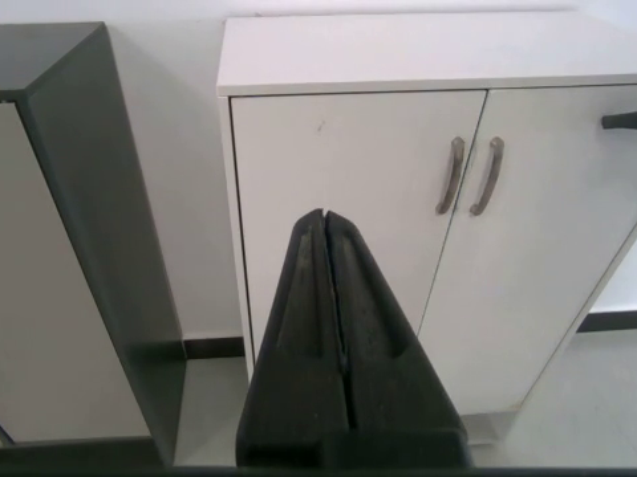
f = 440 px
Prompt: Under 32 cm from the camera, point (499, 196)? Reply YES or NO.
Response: NO.

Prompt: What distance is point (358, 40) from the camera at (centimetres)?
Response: The distance between the camera and point (358, 40) comes out to 50.7 cm.

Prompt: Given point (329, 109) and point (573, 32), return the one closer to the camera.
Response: Looking at point (329, 109) and point (573, 32), what sits nearer the lens is point (329, 109).

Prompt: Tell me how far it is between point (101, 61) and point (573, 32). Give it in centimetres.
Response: Point (573, 32) lies at a distance from point (101, 61) of about 58.2 cm.

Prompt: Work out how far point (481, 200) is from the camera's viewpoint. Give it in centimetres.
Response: From the look of it, point (481, 200) is 49.0 cm from the camera.

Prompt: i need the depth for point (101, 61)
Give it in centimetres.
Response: The depth of point (101, 61) is 54.2 cm.

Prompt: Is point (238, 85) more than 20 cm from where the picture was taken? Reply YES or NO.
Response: YES.

